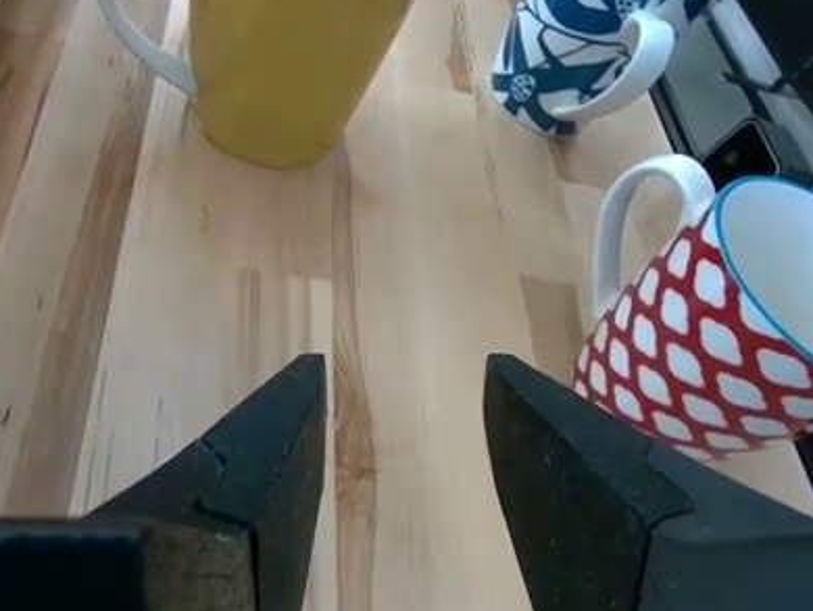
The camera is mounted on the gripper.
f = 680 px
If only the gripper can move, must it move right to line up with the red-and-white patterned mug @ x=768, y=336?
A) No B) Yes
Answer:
B
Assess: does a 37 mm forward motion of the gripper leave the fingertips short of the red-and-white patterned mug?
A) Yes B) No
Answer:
A
